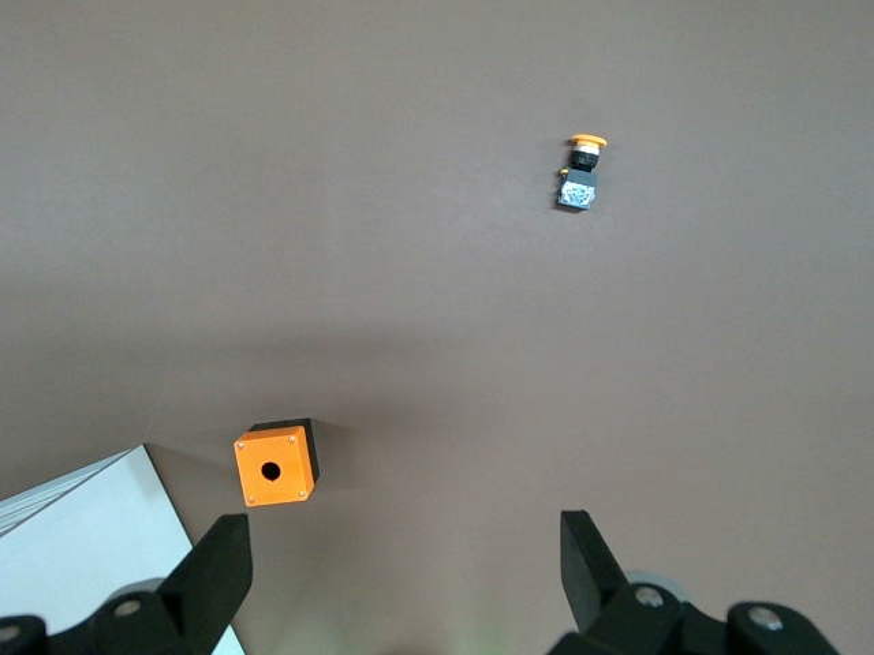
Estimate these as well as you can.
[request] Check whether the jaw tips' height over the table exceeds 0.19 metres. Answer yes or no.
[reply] yes
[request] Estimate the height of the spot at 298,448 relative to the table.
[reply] 0.064 metres
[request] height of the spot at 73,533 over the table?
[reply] 0.162 metres
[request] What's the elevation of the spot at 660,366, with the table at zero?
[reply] 0.000 metres
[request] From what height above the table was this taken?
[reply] 0.620 metres
